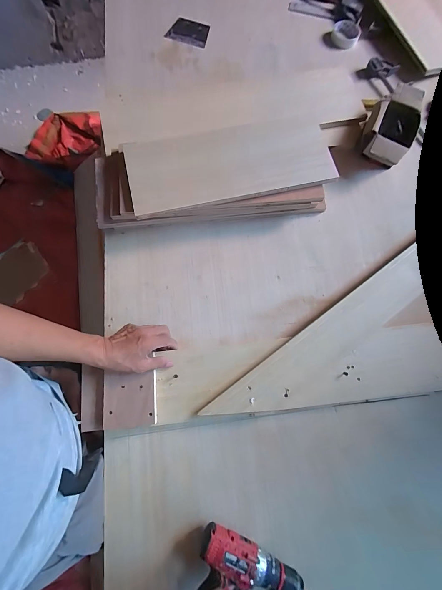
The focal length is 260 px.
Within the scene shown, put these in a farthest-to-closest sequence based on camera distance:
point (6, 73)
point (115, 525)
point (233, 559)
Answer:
1. point (6, 73)
2. point (115, 525)
3. point (233, 559)

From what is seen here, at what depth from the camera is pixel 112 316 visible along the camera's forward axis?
0.62 meters

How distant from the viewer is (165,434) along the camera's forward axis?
1.852 ft

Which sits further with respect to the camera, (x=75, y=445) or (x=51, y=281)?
(x=51, y=281)

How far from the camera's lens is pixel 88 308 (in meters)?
1.61

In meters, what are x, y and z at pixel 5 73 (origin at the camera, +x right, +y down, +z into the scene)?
(-1.339, -1.378, 1.647)

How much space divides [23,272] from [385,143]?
5.448 ft

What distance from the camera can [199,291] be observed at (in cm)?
65.7

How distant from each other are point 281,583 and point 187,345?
1.486 feet

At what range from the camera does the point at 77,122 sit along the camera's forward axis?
157.2 centimetres

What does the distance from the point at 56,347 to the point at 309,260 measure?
0.57 meters

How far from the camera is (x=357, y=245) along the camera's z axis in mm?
662

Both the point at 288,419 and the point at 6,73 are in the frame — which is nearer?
the point at 288,419

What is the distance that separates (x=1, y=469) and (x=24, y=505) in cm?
6.2

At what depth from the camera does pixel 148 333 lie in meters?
0.54

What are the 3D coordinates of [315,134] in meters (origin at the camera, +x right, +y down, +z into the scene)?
(0.230, -0.391, 0.644)

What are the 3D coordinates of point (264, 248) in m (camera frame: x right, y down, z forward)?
(0.107, -0.114, 0.653)

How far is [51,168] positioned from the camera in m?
1.50

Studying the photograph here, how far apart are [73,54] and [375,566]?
263.9 centimetres

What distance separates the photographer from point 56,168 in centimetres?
149.8

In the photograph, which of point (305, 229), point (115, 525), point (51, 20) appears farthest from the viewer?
point (51, 20)

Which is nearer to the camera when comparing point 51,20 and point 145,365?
point 145,365

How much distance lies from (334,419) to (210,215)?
21.34 inches
